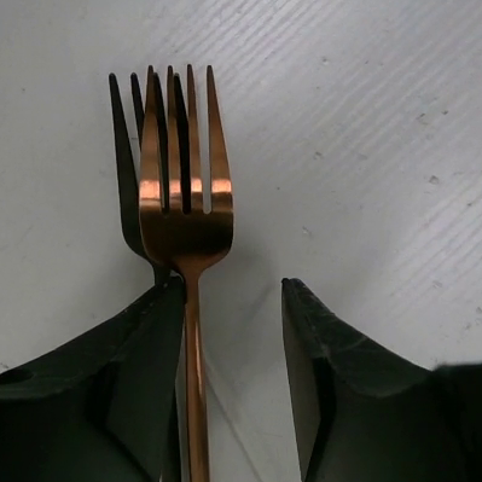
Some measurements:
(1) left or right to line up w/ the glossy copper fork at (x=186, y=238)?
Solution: left
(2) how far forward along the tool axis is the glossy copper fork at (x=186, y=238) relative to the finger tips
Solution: about 0.007 meters
